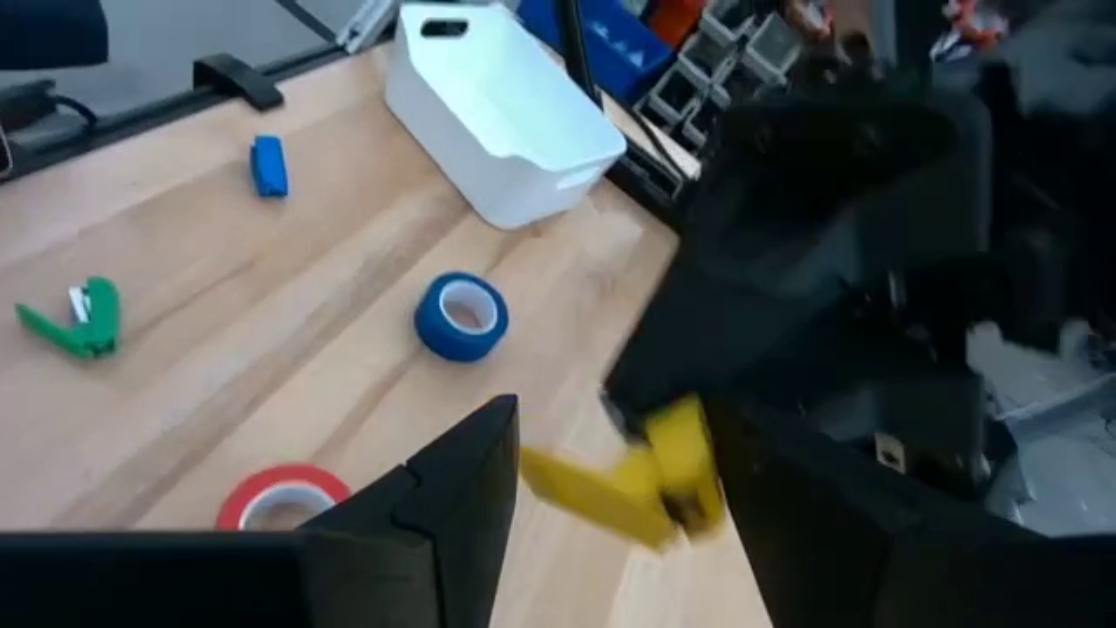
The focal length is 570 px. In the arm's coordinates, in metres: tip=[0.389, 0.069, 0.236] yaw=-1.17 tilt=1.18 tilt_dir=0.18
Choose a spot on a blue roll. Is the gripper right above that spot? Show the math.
Blue roll: pixel (462, 307)
Where the gripper would land: (615, 414)
Gap right in the image ≈ 0.020 m (measured in the arm's xy plane; from this camera angle, the point appears left of the landing spot)
Gap up in the image ≈ 0.217 m
Image right, in the arm's axes = (cos(yaw), sin(yaw)) = (cos(-1.17), sin(-1.17)) = (0.390, -0.921)
Image up, in the arm's axes = (-sin(yaw), cos(yaw)) = (0.921, 0.390)
Move = gap right × image right + gap up × image up = 0.020 × (0.390, -0.921) + 0.217 × (0.921, 0.390) = (0.208, 0.066) m
Goal = tip + move = (0.389, 0.069) + (0.208, 0.066) = (0.597, 0.135) m
Length of the move = √(0.208² + 0.066²) = 0.218 m
Lined up (within 0.02 m)? 0.218 ≥ 0.02, so no
